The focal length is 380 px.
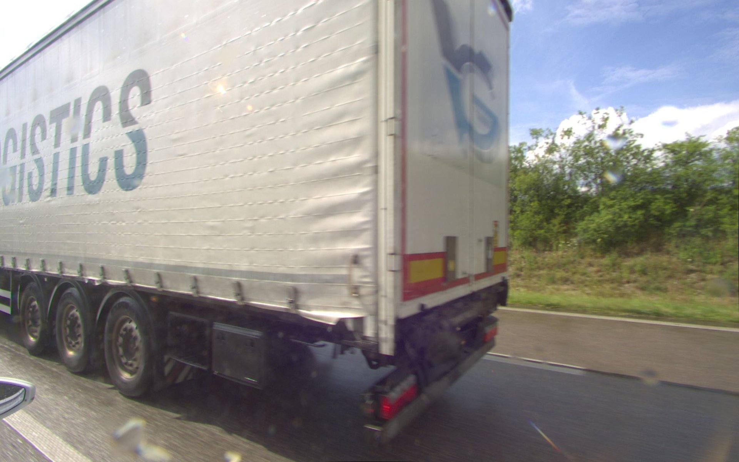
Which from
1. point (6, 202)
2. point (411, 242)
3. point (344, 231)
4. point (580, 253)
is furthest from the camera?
point (580, 253)

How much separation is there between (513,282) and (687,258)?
12535 mm

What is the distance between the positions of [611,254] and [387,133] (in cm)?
1454

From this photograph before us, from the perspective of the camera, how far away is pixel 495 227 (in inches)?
117

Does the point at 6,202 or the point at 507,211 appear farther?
the point at 6,202

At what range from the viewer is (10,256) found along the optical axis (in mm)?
5339

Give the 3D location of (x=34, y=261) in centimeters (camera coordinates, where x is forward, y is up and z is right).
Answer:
(482, -28, -428)

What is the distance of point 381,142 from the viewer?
2.04 meters

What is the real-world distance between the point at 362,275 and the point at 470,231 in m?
0.77

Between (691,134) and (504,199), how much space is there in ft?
56.2

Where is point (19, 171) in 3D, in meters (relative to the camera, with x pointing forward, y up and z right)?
(5.17, 0.87, -4.80)

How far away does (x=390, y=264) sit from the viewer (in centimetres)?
202

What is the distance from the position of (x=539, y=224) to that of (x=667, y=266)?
15.5ft

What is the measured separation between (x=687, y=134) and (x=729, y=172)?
2.77 m

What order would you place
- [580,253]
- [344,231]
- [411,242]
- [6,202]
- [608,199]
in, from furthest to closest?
[608,199]
[580,253]
[6,202]
[344,231]
[411,242]

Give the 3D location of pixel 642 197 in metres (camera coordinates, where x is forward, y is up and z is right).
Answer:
(13.80, 1.44, 9.96)

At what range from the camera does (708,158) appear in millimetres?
14446

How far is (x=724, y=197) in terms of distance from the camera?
13.1m

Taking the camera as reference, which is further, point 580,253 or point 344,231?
point 580,253

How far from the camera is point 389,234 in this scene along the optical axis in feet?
6.58

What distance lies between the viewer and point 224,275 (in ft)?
8.69

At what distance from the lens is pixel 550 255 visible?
1454cm

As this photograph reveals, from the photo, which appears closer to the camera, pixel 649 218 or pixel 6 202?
pixel 6 202
